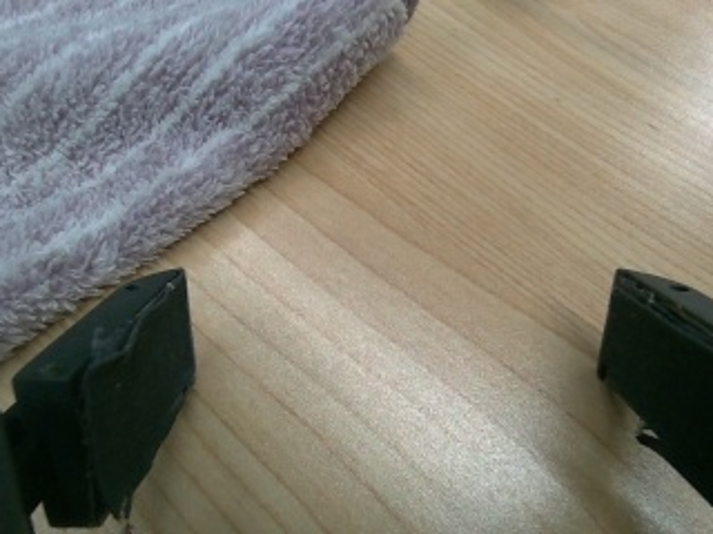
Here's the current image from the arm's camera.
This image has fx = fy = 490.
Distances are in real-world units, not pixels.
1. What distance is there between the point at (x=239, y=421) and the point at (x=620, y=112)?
~0.129m
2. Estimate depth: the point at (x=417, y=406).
~0.099m
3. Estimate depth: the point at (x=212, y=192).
~0.114m
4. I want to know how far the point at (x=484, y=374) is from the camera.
~0.102m
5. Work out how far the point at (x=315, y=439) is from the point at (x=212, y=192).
~0.061m
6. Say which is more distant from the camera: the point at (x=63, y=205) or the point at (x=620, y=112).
the point at (x=620, y=112)
